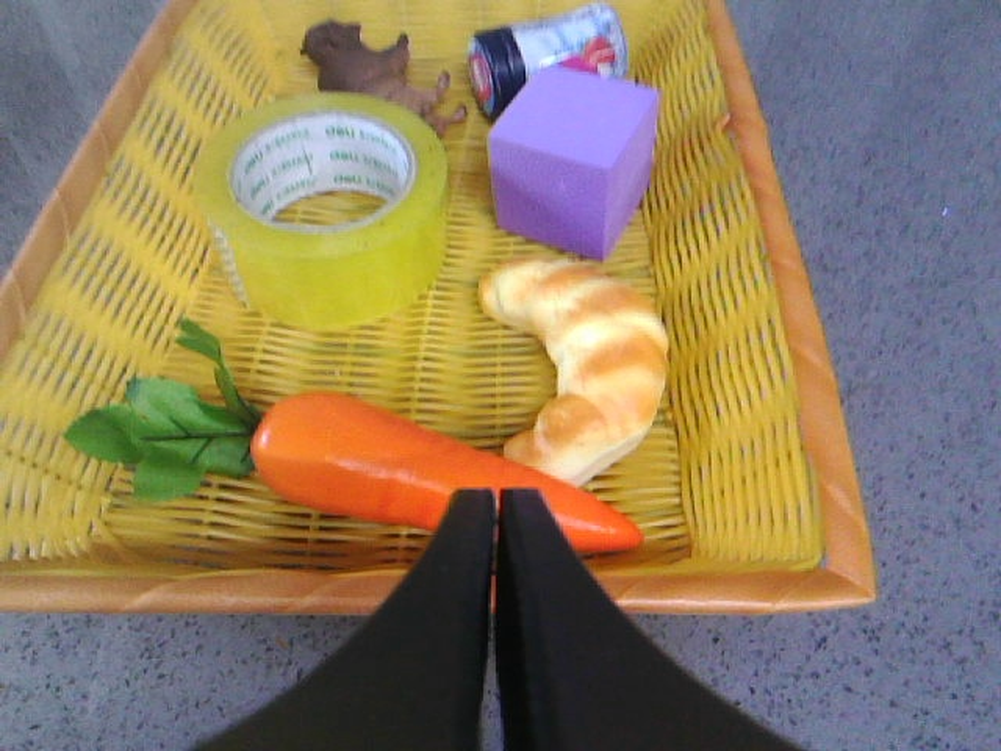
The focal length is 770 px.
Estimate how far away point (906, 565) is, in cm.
29.2
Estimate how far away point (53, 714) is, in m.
0.259
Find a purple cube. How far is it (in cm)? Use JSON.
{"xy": [574, 157], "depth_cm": 32.7}
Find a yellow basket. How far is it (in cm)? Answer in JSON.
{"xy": [782, 349], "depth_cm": 26.9}
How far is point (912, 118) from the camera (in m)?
0.444
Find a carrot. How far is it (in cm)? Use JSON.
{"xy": [410, 467], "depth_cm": 25.5}
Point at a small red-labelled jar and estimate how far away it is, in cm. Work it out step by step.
Location: (546, 52)
Edges: (471, 80), (623, 30)
Size in pixels = √((623 − 471)² + (80 − 30)²) = 160 px
Physical size ≈ 8.3 cm
Distance from the camera = focal length × physical size ÷ size in pixels = 770 × 8.3 ÷ 160 = 39.9 cm
